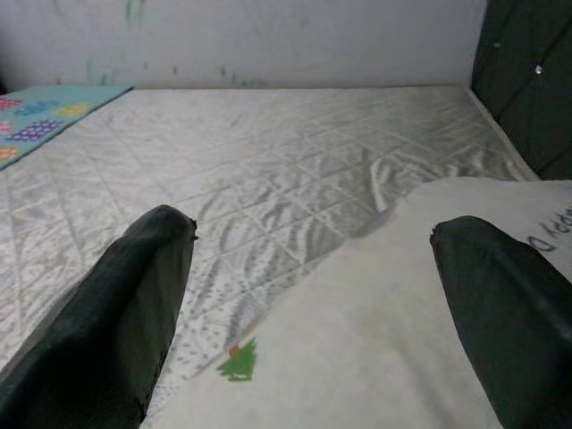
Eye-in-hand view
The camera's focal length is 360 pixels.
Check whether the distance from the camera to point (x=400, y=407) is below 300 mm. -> yep
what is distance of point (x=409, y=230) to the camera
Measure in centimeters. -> About 36.5 cm.
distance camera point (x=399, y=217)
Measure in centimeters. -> Roughly 40.3 cm.
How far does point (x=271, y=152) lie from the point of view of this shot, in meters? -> Its depth is about 0.845 m.
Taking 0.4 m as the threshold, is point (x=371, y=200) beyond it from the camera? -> yep
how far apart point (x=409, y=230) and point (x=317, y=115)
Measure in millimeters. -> My estimate is 697 mm.
